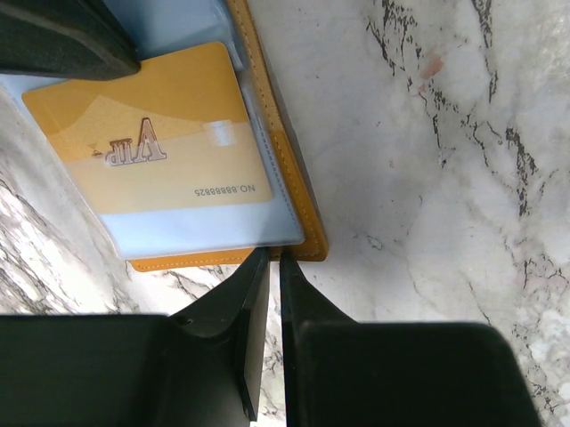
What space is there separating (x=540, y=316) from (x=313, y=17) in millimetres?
134

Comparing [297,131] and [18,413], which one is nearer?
[18,413]

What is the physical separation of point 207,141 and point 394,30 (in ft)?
0.22

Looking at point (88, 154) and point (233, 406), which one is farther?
point (88, 154)

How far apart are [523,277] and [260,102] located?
0.11 m

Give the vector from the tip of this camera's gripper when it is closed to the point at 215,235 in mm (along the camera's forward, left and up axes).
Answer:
(-3, 24, 11)

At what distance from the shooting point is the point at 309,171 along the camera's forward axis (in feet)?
0.41

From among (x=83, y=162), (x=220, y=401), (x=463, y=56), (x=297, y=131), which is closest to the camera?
(x=220, y=401)

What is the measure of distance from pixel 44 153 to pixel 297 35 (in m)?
0.13

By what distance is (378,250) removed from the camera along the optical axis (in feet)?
0.45

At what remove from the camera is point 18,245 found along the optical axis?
0.22 m

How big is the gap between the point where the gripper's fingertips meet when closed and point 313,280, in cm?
2.2

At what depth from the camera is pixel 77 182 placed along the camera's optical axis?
14.4 cm

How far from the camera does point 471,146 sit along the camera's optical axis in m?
0.10

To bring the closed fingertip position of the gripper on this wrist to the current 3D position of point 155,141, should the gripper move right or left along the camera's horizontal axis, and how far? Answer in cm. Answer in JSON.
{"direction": "left", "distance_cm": 4.0}

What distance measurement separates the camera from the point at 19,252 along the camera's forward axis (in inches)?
8.76

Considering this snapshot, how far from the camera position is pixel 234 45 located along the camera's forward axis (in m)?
0.10

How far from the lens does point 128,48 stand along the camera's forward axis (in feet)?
0.33

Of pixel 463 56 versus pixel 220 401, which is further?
pixel 463 56

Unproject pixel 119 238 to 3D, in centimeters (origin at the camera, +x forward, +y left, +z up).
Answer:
(16.1, 7.8, -1.0)

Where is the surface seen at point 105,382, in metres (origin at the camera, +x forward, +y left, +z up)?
(0.030, 0.016, -0.014)

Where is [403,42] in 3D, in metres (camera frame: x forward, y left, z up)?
(0.091, -0.031, 0.046)

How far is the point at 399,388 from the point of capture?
0.03 metres

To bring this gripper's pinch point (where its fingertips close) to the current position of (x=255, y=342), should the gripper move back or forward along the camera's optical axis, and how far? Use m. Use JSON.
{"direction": "back", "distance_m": 0.051}

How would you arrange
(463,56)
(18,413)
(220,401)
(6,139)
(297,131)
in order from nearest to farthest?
(18,413) < (220,401) < (463,56) < (297,131) < (6,139)

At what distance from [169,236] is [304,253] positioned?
59 mm
